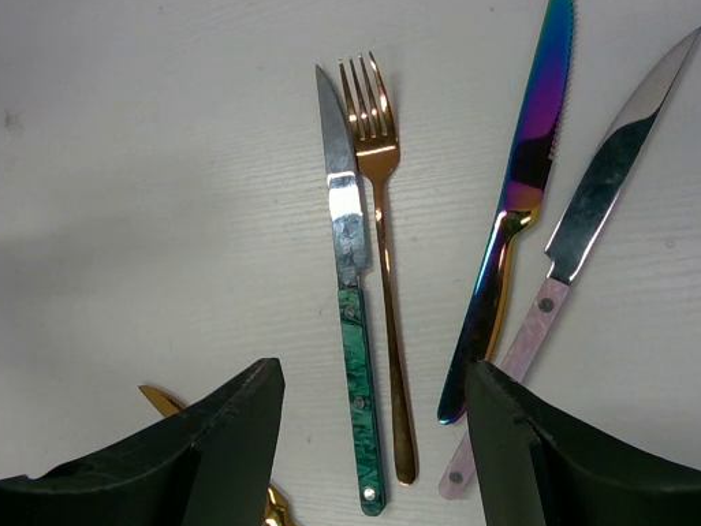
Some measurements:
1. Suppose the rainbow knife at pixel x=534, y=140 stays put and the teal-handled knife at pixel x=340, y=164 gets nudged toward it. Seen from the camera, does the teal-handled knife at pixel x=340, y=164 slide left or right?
right
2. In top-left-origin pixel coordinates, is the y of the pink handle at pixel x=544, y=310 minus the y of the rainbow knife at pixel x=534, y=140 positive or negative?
positive
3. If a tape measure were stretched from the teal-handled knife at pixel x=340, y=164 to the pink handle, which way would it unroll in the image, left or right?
right
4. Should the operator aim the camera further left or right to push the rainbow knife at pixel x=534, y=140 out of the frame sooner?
left
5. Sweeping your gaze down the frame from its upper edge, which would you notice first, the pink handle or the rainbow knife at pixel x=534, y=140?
the rainbow knife
